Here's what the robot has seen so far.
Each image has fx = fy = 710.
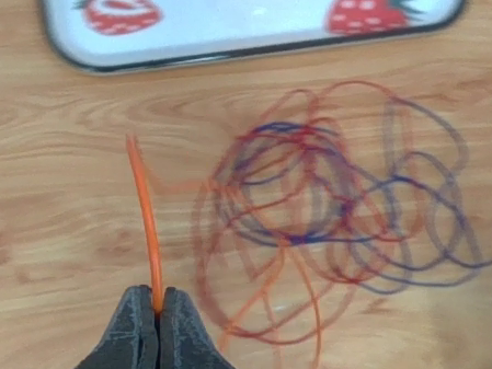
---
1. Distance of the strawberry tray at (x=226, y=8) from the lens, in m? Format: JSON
{"result_m": 0.589}
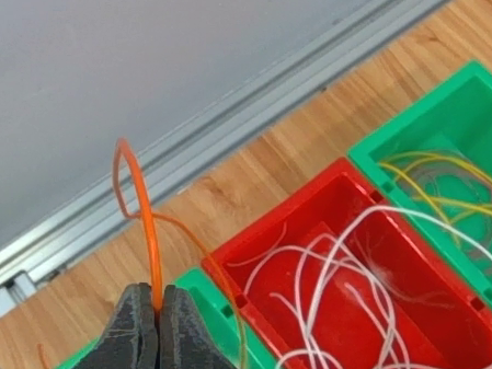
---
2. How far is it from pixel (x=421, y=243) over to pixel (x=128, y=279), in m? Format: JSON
{"result_m": 0.202}
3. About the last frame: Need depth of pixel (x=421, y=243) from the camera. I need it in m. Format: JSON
{"result_m": 0.457}
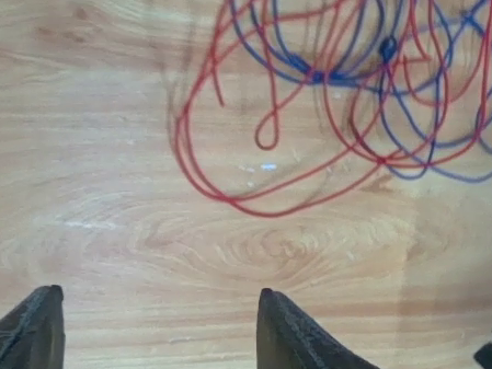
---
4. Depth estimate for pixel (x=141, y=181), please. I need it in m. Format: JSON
{"result_m": 0.347}
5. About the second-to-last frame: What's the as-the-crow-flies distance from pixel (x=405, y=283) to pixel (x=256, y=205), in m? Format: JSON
{"result_m": 0.122}
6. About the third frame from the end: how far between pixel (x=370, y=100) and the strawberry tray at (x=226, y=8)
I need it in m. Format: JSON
{"result_m": 0.139}
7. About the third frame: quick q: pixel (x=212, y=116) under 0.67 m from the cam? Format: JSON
{"result": true}
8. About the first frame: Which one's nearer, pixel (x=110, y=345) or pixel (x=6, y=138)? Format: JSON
{"result": "pixel (x=110, y=345)"}
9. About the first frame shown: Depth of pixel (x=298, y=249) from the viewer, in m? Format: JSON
{"result_m": 0.543}
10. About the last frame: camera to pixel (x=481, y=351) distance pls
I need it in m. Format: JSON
{"result_m": 0.403}
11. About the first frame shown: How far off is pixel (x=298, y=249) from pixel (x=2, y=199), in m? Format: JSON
{"result_m": 0.223}
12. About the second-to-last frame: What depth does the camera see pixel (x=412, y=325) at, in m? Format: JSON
{"result_m": 0.512}
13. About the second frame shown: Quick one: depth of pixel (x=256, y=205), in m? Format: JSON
{"result_m": 0.541}
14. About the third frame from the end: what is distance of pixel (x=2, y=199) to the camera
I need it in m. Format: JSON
{"result_m": 0.504}
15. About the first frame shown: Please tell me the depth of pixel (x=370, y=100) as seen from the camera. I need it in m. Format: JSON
{"result_m": 0.595}
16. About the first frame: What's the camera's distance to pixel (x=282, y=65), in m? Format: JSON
{"result_m": 0.588}
